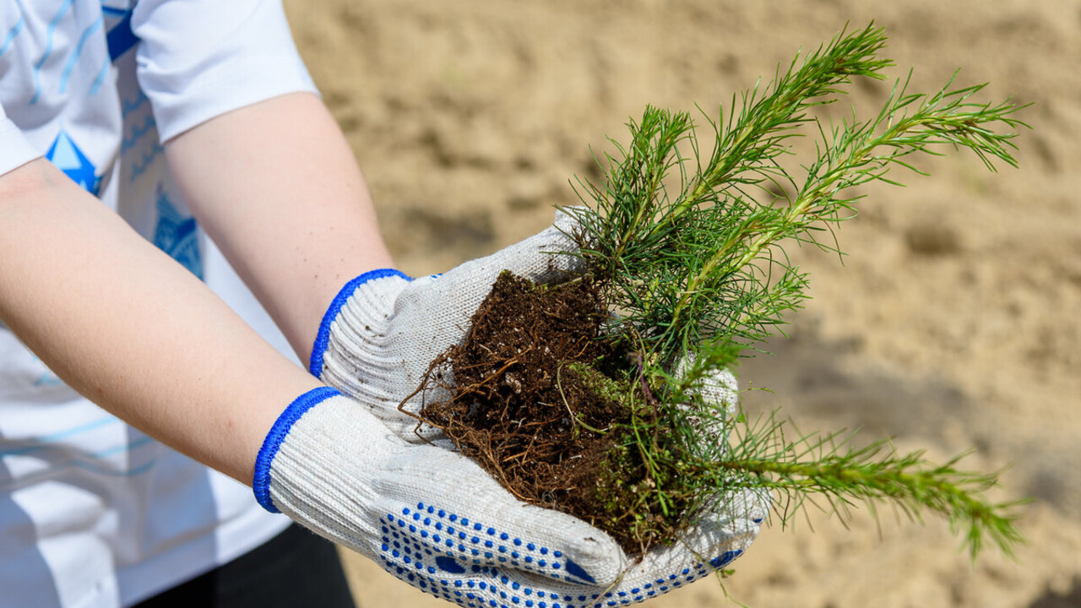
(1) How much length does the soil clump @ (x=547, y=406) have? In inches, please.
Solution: 5.1 in
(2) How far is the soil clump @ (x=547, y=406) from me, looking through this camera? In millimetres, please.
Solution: 482 mm
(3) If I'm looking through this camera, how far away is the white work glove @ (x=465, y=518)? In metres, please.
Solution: 0.452 m
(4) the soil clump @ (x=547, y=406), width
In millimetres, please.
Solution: 84 mm
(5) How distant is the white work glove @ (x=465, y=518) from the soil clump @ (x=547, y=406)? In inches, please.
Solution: 2.4 in
